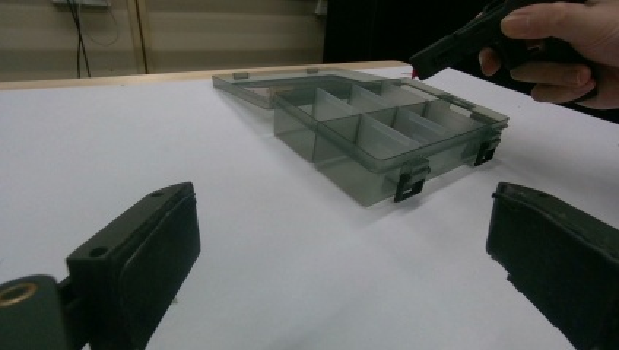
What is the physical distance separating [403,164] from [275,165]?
102 millimetres

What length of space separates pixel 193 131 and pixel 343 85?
6.22 inches

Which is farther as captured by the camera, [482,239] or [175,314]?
[482,239]

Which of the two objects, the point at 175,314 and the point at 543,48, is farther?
the point at 543,48

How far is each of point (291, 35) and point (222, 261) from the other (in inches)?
69.28

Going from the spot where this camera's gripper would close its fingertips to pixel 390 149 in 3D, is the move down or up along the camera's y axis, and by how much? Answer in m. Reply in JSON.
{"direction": "up", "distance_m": 0.028}

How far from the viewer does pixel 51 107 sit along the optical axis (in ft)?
0.957

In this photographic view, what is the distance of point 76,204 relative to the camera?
19.5 centimetres

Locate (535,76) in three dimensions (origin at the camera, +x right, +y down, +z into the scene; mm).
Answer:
(197, -87, 275)

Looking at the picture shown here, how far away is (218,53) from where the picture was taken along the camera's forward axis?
1551 mm

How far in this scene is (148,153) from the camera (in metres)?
0.250

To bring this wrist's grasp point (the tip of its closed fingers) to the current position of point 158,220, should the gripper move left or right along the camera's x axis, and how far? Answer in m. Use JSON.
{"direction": "left", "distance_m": 0.043}

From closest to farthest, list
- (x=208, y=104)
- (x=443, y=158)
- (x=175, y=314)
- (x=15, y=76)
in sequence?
(x=175, y=314) → (x=443, y=158) → (x=208, y=104) → (x=15, y=76)

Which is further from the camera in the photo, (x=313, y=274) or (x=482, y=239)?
(x=482, y=239)

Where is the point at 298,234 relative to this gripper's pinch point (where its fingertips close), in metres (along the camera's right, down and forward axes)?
(-0.017, 0.029, 0.086)

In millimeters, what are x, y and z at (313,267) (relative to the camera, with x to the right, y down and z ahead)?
(2, 52, 179)

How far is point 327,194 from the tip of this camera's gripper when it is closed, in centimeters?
12.3

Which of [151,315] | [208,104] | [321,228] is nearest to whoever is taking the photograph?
[151,315]

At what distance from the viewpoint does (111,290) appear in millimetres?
58

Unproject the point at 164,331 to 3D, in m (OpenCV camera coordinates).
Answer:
(-0.064, 0.069, 0.139)

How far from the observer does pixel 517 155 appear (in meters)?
0.339

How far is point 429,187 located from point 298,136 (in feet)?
0.388

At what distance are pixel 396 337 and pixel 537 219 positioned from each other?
0.108 metres

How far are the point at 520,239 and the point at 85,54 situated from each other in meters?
1.536

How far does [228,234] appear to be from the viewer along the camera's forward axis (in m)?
0.192

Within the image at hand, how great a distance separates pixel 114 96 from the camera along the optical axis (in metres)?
0.325

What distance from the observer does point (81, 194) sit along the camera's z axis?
0.664 ft
